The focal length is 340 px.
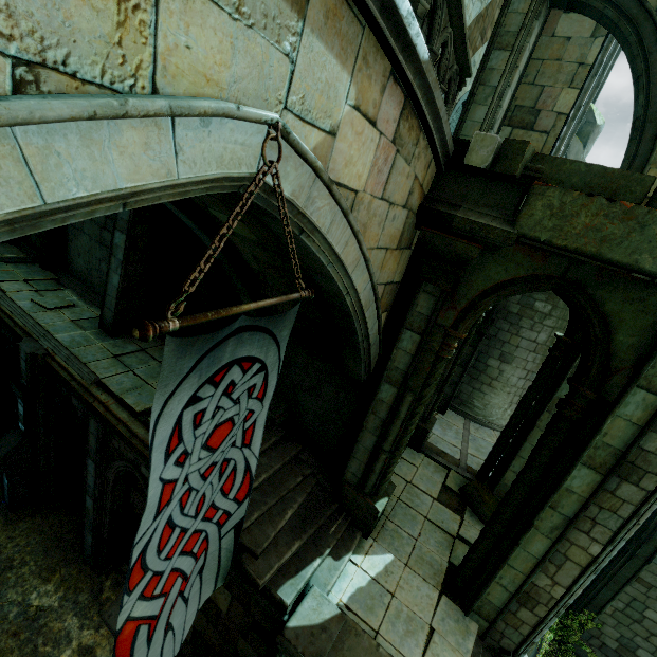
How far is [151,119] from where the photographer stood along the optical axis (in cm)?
172

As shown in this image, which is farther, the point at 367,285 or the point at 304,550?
the point at 304,550

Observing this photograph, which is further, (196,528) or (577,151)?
(577,151)

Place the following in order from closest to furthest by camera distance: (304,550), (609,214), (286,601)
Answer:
1. (609,214)
2. (286,601)
3. (304,550)

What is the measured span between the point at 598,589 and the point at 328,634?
847 centimetres

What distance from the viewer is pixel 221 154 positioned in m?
2.13

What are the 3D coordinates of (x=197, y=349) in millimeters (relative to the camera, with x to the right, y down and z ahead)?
(-929, 151, 2412)

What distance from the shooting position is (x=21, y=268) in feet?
41.0

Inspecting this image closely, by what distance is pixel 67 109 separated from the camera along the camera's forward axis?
139cm

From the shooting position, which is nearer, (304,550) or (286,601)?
(286,601)

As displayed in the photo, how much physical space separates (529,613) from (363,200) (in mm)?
7828

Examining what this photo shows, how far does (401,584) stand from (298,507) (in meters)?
2.60

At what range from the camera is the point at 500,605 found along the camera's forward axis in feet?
21.0

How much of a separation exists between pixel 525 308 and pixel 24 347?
51.7 feet

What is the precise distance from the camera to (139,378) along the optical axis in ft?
29.1

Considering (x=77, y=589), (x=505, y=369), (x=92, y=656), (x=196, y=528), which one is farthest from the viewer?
(x=505, y=369)

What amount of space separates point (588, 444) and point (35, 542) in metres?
13.7

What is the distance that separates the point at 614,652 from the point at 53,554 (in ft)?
51.2

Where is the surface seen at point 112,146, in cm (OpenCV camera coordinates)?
(-103, -87, 163)

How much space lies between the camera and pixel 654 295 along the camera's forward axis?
458 centimetres

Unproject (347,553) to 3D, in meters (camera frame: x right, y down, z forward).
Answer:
(0.41, 4.75, 7.11)

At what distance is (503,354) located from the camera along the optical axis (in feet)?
43.9

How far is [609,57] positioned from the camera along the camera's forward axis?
13281mm
